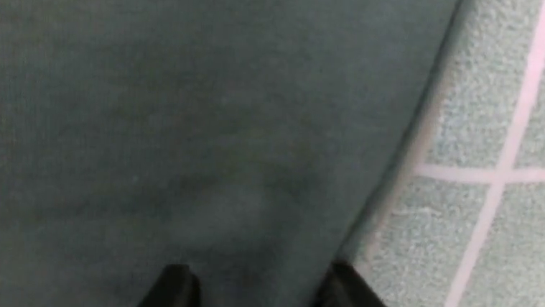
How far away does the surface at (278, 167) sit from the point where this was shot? Roughly 10.5 centimetres.
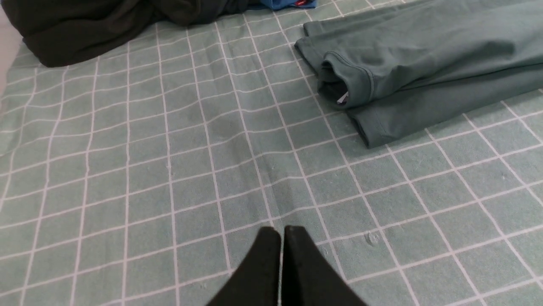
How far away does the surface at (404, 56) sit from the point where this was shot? Roughly 42.5 centimetres.
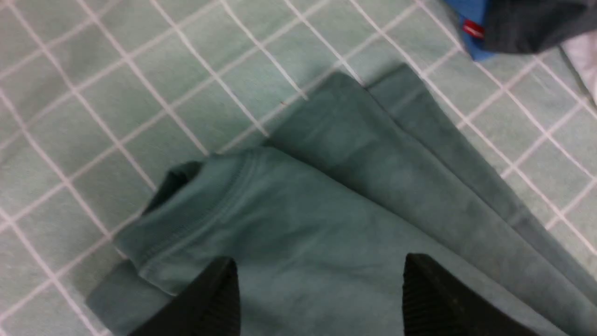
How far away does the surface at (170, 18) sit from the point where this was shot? Roughly 29.5 centimetres.
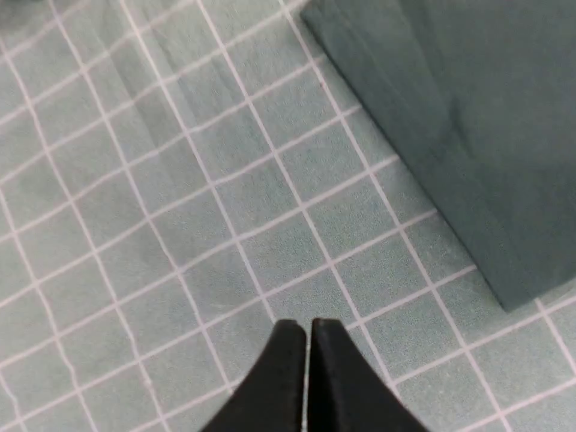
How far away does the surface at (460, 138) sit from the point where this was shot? Roughly 32.0 centimetres.
